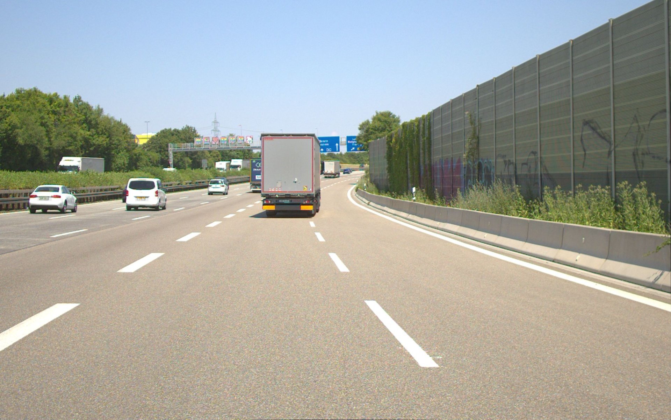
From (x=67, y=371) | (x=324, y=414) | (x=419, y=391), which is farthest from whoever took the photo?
(x=67, y=371)

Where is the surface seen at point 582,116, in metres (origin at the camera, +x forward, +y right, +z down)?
(32.22, 6.71, -2.39)

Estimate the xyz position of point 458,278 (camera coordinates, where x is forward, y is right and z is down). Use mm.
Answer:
(20460, 2142, 1232)

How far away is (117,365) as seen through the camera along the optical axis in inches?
406

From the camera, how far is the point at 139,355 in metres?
10.9

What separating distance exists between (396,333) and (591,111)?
65.5 ft

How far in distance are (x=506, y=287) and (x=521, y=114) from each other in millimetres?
23002

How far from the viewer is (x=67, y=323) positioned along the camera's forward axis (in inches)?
526

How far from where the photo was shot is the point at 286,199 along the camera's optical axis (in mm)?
55704

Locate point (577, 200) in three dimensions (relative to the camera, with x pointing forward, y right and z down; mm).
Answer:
(29022, 5924, -139)

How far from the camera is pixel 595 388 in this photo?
30.4ft

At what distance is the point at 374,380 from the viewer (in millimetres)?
9600

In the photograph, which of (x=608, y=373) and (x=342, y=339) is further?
(x=342, y=339)

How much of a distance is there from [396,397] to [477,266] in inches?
583

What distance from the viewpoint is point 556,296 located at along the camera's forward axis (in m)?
17.2

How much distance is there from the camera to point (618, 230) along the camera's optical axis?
22159 millimetres

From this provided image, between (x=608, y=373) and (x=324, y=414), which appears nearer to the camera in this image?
(x=324, y=414)

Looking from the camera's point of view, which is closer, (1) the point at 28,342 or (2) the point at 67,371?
(2) the point at 67,371

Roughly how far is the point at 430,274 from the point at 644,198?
4.57 meters

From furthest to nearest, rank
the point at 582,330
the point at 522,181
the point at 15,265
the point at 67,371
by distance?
the point at 522,181, the point at 15,265, the point at 582,330, the point at 67,371

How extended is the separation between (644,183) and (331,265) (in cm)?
788

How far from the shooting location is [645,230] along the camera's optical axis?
21.0 meters

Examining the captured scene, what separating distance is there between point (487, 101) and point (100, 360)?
129 feet
